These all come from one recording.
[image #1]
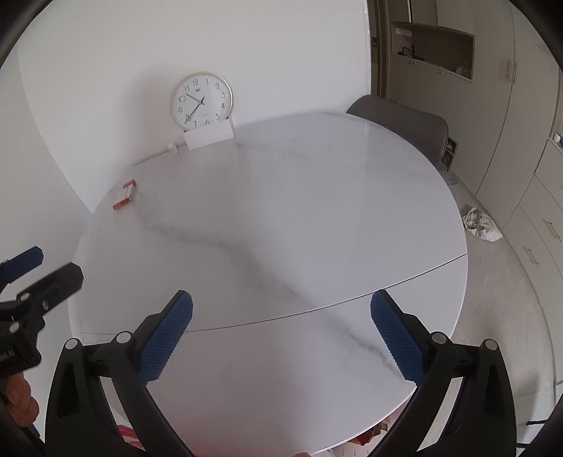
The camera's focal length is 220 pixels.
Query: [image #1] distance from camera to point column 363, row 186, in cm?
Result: 50.7cm
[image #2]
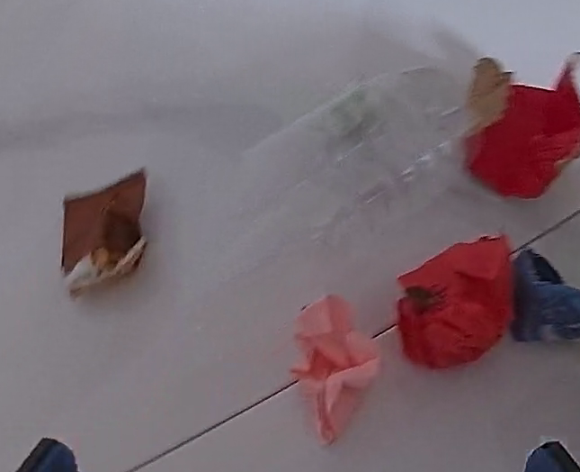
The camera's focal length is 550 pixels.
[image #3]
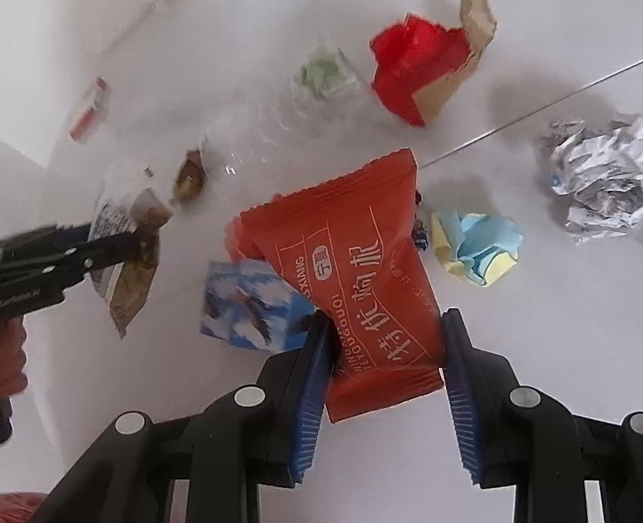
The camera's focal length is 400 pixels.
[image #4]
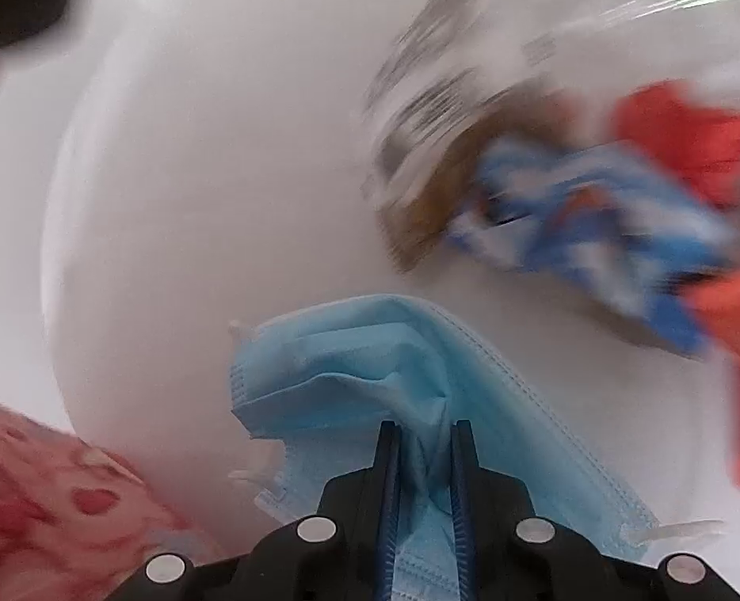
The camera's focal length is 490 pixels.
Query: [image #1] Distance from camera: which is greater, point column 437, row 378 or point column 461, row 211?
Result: point column 461, row 211
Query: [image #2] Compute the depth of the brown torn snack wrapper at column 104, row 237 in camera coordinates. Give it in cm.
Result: 25.7cm
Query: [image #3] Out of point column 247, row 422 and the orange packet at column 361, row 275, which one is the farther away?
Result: the orange packet at column 361, row 275
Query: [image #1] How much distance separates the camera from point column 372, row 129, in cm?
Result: 70.1cm
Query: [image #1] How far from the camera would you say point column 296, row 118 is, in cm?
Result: 82.6cm
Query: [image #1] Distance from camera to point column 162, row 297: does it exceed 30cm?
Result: yep
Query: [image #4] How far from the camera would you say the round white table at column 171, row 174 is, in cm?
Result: 36.5cm
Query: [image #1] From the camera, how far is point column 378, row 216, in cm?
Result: 44.0cm
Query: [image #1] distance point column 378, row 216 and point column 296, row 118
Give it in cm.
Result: 60.6cm
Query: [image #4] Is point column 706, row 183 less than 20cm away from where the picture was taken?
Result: yep
